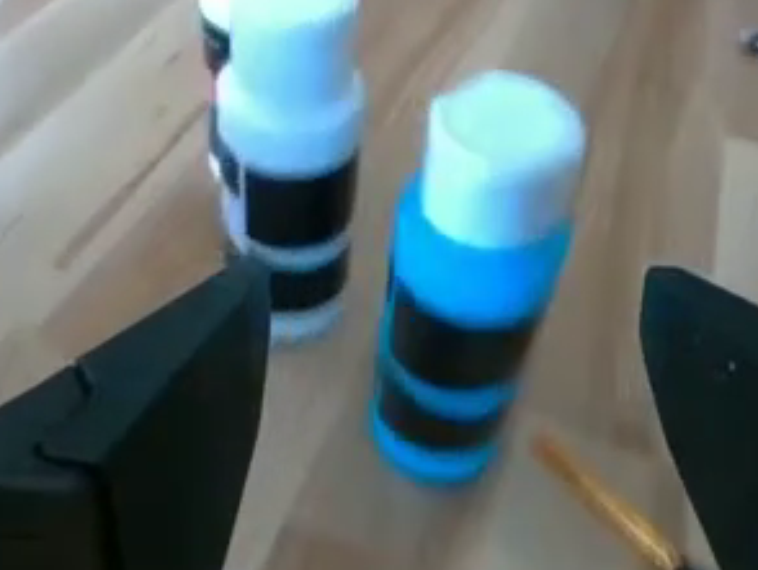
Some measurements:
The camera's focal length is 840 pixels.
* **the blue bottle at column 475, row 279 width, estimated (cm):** 3.1
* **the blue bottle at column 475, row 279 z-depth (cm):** 15.1
